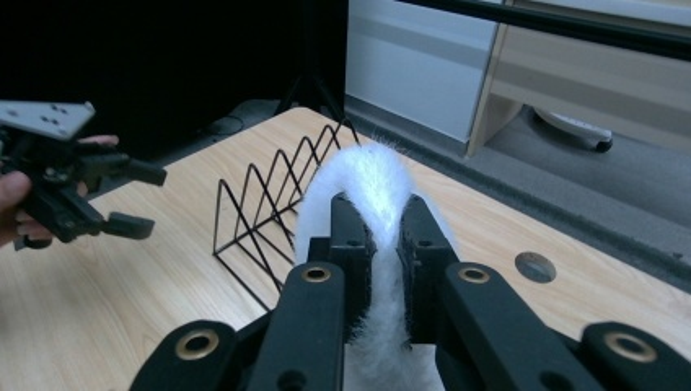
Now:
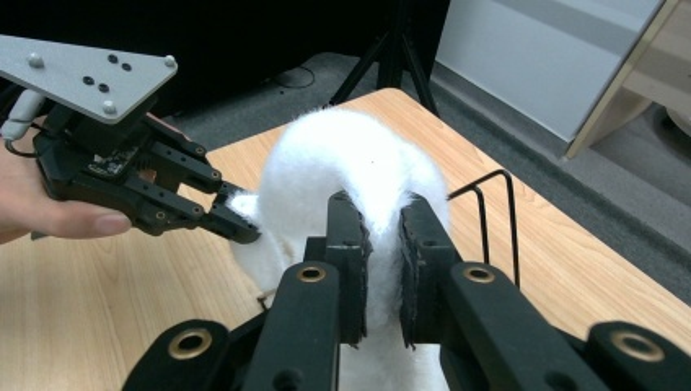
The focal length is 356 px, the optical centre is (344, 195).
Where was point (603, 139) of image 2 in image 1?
[493, 137]
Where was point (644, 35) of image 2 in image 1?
[492, 52]
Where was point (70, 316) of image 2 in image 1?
[65, 295]
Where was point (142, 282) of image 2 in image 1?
[120, 263]
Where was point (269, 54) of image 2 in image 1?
[197, 107]
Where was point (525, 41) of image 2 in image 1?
[413, 68]
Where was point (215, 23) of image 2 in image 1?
[143, 85]
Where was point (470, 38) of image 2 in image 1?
[371, 72]
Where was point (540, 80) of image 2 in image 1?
[432, 97]
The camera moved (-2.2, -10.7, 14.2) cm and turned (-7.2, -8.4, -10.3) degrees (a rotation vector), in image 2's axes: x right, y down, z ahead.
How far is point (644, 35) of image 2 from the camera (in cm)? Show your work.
Match in image 1: (492, 52)
Lens distortion: small
Corrected for the turn = (492, 52) rotated by (7.2, 8.4, 10.3) degrees = (601, 21)
Parallax in x = 601 − 644 = -43 px
Pixels from centre = 601 − 344 = 257 px
Depth = (focal length × move right − pixels from centre × move ahead) / parallax = (356 × (-2.2) − 257 × 14.2) / (-43) = (-783.2 − 3649.4) / (-43) = -4432.6 / (-43) = 103.1 cm
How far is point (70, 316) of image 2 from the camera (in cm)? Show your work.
Match in image 1: (65, 295)
Lens distortion: small
Corrected for the turn = (65, 295) rotated by (7.2, 8.4, 10.3) degrees = (137, 200)
Parallax in y = 200 − 316 = -116 px
Pixels from centre = 200 − 195 = 5 px
Depth = (focal length × move down − pixels from centre × move ahead) / parallax = (356 × (-10.7) − 5 × 14.2) / (-116) = (-3809.2 − 71) / (-116) = -3880.2 / (-116) = 33.4 cm
